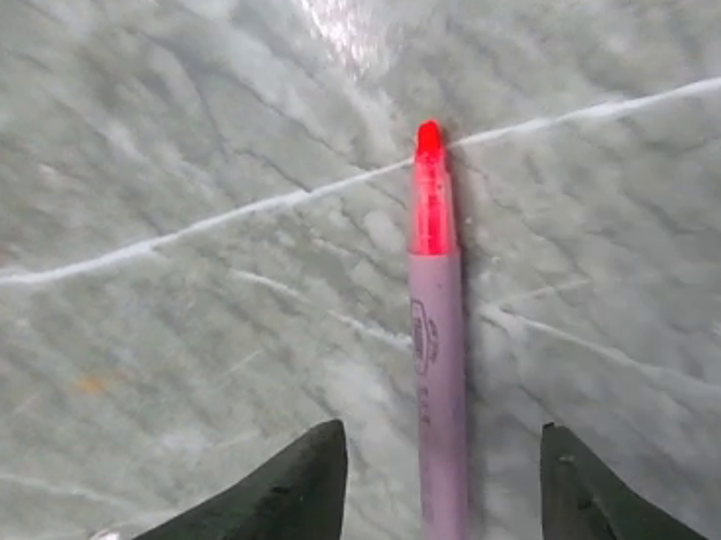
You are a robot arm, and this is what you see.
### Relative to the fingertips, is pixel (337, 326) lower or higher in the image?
higher

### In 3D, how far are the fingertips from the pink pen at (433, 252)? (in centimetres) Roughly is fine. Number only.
4

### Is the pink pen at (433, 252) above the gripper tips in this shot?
yes

